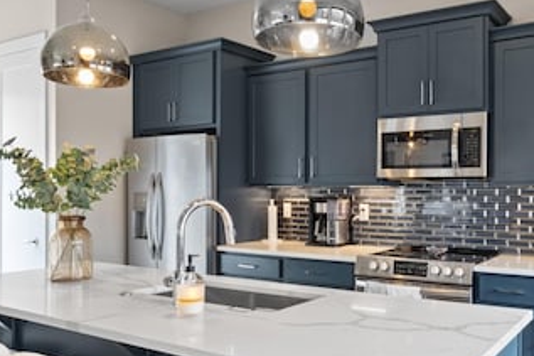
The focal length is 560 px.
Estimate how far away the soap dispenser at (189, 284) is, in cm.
195.4
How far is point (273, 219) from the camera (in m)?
4.703
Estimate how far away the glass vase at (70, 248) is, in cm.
256.2
